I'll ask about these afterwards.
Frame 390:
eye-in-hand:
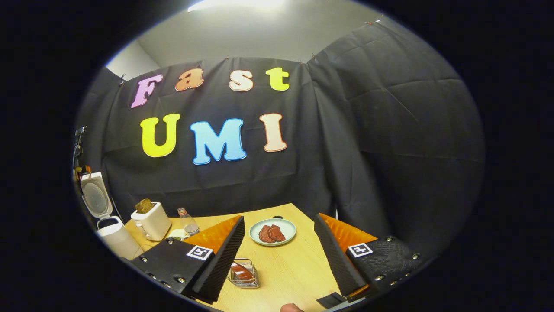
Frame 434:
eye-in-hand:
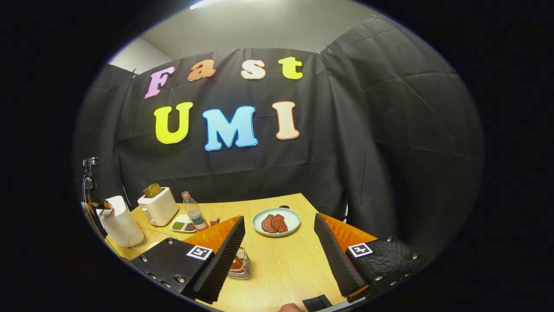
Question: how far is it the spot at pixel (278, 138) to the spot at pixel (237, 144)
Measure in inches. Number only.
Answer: 10.7

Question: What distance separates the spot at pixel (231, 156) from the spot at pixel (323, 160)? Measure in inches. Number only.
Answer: 23.9

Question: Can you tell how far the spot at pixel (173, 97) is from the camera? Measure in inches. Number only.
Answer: 27.4

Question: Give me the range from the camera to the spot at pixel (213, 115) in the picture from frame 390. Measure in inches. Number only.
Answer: 32.0

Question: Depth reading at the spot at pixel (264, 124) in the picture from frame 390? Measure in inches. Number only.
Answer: 36.6

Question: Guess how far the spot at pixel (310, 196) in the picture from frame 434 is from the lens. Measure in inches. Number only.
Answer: 36.5

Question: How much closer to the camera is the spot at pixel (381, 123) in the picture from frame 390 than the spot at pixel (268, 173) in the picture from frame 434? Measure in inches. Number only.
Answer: 13.8

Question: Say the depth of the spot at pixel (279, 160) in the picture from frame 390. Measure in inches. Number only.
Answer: 37.5

